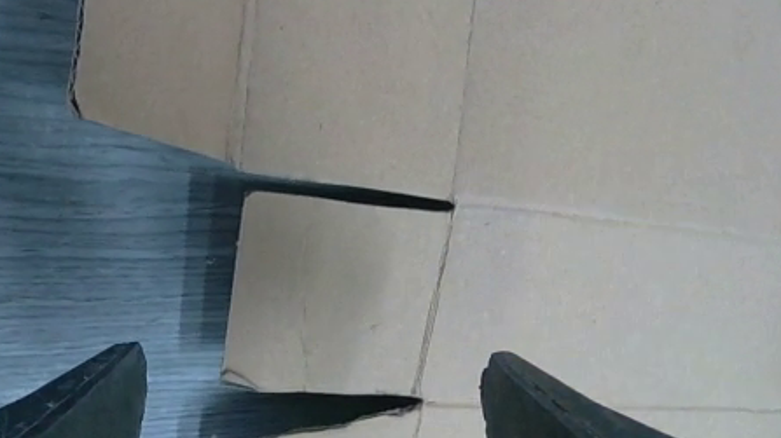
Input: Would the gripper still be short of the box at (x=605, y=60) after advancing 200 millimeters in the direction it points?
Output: No.
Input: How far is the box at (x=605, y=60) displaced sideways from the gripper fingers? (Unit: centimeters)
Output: Right: 8.7 centimeters.
